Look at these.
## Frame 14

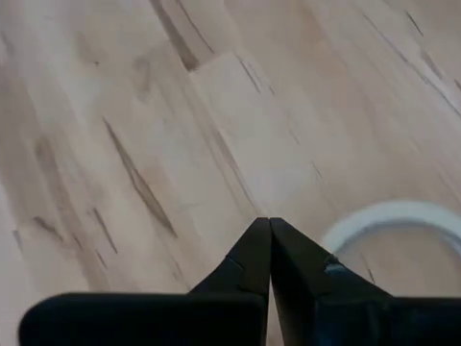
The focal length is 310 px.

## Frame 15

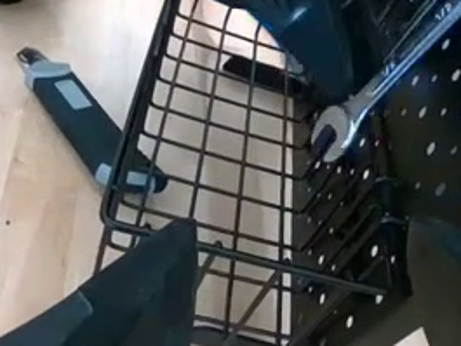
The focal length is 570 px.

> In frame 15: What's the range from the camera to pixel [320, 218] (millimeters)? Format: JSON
{"estimate_mm": 357}
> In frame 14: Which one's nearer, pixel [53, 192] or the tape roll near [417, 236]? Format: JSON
{"estimate": "tape roll near [417, 236]"}
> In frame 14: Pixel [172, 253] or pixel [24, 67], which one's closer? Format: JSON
{"estimate": "pixel [172, 253]"}
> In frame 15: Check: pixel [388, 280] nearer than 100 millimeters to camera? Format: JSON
{"estimate": false}
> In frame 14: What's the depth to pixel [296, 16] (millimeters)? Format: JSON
{"estimate_mm": 195}
